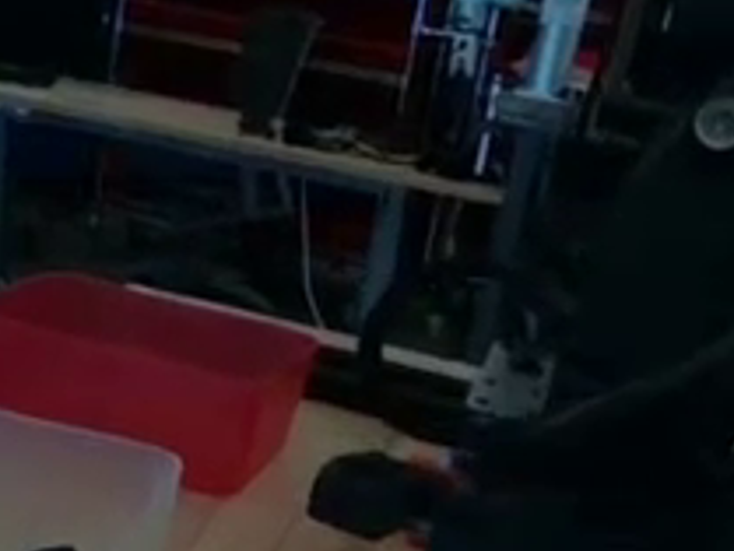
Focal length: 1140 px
Distance of the spot at pixel (296, 538) from the lens?

Around 554 mm

farther from camera: the spot at pixel (89, 26) or the spot at pixel (662, 152)?

The spot at pixel (89, 26)

Between the spot at pixel (223, 75) and the spot at pixel (697, 8), which is further from where the shot was taken?

The spot at pixel (223, 75)

is the spot at pixel (714, 19) more distant from the lens than the spot at pixel (637, 352)
Answer yes or no.

Yes

distance the spot at pixel (296, 538) and the spot at pixel (637, 352)

Around 312 mm

